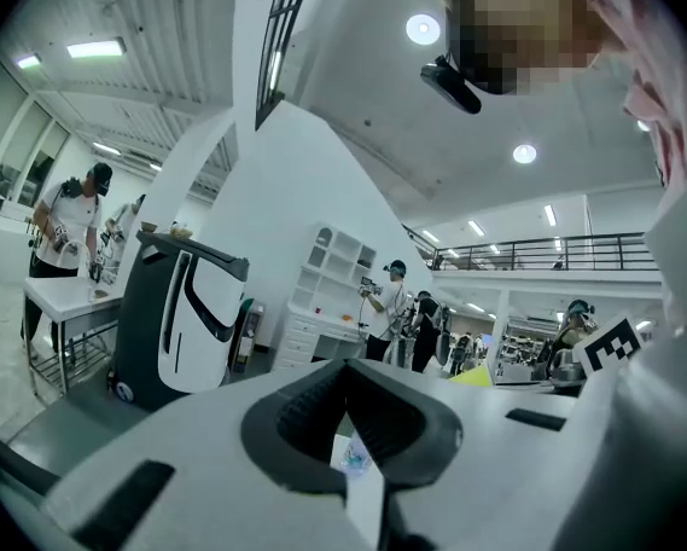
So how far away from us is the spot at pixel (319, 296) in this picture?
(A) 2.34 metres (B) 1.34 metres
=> A
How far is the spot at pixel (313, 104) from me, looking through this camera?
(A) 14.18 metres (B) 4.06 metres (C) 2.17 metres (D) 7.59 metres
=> B
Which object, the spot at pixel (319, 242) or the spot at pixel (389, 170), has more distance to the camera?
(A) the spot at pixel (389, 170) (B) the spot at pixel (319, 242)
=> A
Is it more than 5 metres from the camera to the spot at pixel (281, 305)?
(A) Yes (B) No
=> B
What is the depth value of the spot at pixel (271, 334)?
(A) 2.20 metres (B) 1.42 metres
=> A
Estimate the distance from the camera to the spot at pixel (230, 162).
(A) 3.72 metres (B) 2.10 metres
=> B
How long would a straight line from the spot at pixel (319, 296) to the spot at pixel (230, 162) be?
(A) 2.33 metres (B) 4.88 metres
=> A
